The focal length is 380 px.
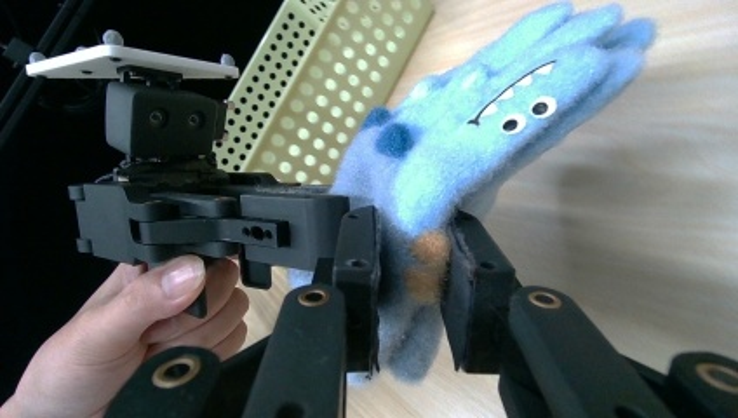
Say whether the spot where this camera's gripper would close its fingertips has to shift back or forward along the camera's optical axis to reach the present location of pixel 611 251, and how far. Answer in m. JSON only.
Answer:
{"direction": "forward", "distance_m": 0.034}

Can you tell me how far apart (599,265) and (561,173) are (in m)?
0.049

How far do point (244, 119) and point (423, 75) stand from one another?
24.6 cm

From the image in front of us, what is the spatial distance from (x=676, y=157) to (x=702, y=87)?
0.031m

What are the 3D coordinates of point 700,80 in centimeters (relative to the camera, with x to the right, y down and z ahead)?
(13.1, -5.1, 14.9)

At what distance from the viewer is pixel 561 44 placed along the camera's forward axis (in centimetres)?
8.7

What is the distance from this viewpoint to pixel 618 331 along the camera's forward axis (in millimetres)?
133

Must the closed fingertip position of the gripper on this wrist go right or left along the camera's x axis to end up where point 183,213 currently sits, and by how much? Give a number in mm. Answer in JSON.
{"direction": "left", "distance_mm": 75}

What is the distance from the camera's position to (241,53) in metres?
0.975

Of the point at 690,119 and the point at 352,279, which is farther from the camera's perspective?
the point at 690,119

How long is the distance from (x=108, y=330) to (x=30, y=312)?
0.993 metres

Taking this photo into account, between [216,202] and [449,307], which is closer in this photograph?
[449,307]

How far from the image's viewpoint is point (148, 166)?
167mm

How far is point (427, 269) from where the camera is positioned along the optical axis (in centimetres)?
8.9

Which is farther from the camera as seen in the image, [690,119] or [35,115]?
[35,115]

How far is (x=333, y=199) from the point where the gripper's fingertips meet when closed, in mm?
22

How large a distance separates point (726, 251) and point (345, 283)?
5.10 inches

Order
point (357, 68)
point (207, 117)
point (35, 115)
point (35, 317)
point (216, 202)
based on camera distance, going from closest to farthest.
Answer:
point (216, 202), point (207, 117), point (357, 68), point (35, 115), point (35, 317)

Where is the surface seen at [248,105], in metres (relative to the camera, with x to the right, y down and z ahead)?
(-0.145, -0.125, 0.456)

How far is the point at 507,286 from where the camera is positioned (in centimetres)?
7.0

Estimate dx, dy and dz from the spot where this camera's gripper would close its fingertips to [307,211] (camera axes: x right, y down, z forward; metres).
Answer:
(-0.027, -0.006, 0.003)

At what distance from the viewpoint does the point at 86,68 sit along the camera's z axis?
0.173m

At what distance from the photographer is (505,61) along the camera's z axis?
0.094m

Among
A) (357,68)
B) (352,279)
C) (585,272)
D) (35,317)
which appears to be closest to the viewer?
(352,279)

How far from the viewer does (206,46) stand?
931mm

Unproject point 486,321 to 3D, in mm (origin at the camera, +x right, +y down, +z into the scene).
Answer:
(23, 22, 72)

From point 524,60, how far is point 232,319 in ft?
0.569
